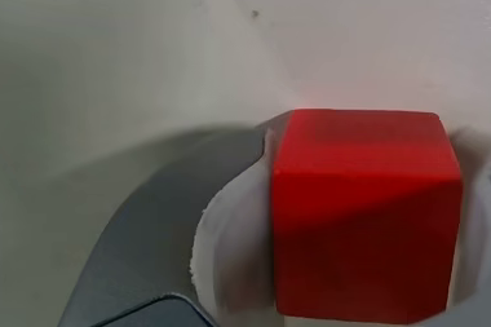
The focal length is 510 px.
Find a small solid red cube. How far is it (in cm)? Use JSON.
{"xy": [367, 185], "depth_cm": 10.3}
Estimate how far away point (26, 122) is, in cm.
15.7
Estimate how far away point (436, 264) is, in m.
0.107
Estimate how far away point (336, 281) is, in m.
0.113
